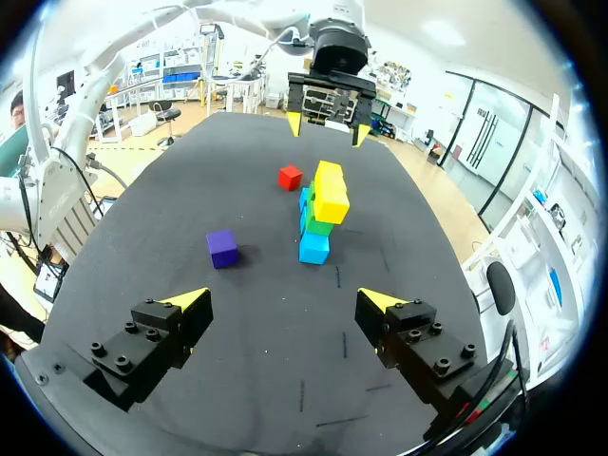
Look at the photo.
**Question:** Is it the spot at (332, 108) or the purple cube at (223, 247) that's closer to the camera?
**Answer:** The purple cube at (223, 247)

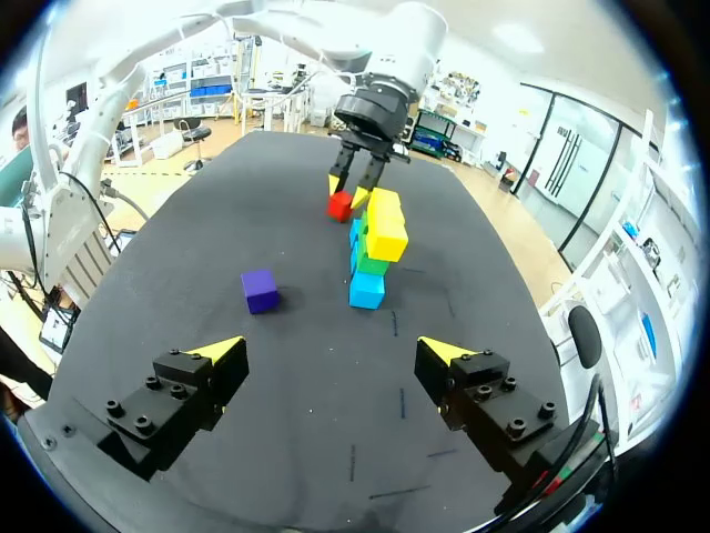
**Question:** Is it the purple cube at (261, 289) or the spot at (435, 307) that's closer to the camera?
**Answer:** The purple cube at (261, 289)

